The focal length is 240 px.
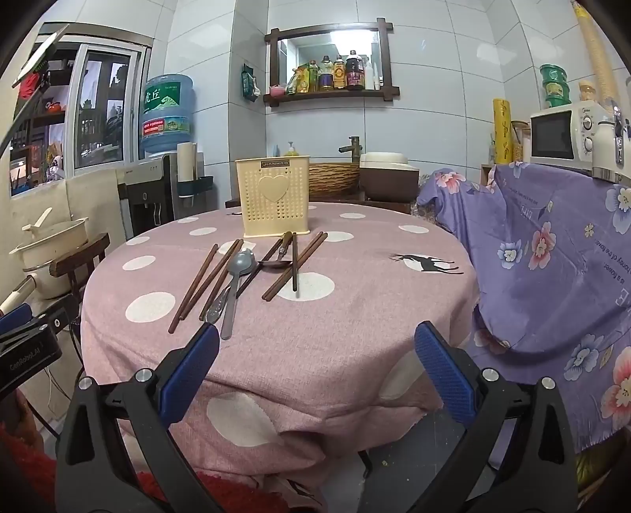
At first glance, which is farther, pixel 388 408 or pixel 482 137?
pixel 482 137

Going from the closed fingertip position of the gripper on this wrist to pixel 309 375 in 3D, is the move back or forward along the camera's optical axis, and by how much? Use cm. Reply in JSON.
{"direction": "forward", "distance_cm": 2.8}

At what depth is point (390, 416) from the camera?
20.5 cm

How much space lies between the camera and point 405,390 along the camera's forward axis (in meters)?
0.198

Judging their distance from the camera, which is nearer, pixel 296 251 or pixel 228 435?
pixel 228 435

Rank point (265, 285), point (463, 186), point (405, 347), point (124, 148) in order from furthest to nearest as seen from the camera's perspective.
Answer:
point (124, 148) → point (463, 186) → point (265, 285) → point (405, 347)

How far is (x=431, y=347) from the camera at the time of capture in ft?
0.298

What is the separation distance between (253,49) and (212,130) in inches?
23.34

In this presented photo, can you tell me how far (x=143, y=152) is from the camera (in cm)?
97.7

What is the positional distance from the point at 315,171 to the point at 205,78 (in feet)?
2.593

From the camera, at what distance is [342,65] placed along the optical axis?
3.331 feet

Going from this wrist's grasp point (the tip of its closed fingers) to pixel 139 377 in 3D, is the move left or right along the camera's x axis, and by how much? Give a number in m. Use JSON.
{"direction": "left", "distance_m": 0.062}

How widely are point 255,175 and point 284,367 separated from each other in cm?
36.0

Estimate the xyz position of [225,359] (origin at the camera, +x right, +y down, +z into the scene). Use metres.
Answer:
(-0.071, 0.082, 0.168)

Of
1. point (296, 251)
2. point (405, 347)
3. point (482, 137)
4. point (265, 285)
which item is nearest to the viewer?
point (405, 347)

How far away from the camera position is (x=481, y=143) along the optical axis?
1042 millimetres

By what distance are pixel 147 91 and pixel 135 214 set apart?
1.990ft

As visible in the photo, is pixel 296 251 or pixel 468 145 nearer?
pixel 296 251

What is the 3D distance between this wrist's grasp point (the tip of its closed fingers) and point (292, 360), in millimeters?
63

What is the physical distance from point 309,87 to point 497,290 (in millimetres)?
1313

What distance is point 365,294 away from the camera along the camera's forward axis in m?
0.261

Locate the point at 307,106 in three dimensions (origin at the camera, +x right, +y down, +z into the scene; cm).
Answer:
(-5.4, -86.1, 122.3)

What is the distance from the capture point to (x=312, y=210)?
28.76 inches

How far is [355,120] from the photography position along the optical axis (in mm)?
1195

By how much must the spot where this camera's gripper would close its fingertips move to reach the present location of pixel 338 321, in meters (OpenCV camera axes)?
(0.020, 0.025, 0.088)

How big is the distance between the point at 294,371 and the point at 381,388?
83 mm

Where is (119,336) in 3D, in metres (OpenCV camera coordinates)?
(-0.200, 0.083, 0.175)
